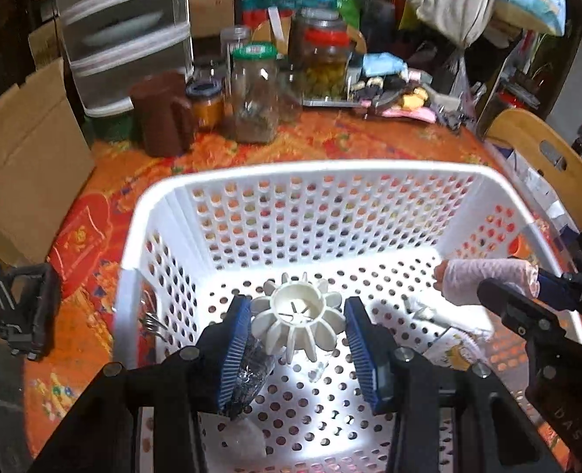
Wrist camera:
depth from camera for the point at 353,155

Around 18.8 inches.

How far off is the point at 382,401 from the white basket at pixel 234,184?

I get 7.4 inches.

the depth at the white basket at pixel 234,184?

Somewhere near 8.3 inches.

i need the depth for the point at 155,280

The depth is 7.0 inches.

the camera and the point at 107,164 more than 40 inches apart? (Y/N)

N.

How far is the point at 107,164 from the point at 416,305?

approx 22.8 inches

